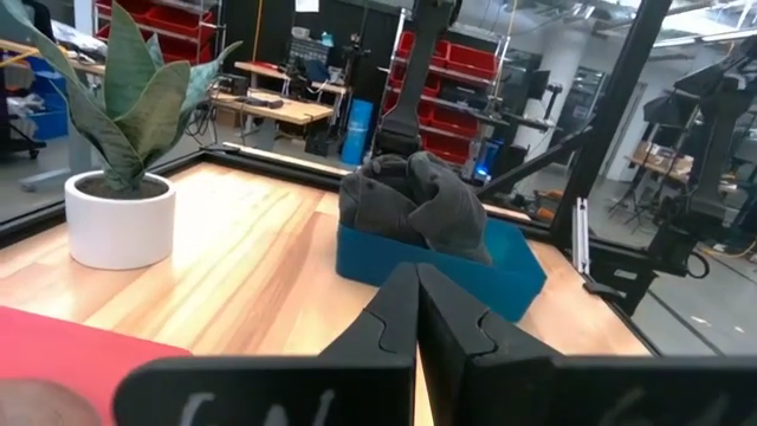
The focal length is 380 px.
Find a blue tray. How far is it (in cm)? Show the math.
Pixel: (505, 284)
Opposite edges: (338, 227), (544, 281)
Apparent size = √((544 − 338)² + (281 − 227)²) = 213 px
Actual size ≈ 24.7 cm
Depth = focal length × actual size ÷ apparent size = 380 × 24.7 ÷ 213 = 44.1 cm
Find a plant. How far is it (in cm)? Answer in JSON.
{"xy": [130, 117], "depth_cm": 33.0}
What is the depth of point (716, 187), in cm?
75.0
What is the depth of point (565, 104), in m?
4.632
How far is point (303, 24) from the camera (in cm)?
469.8
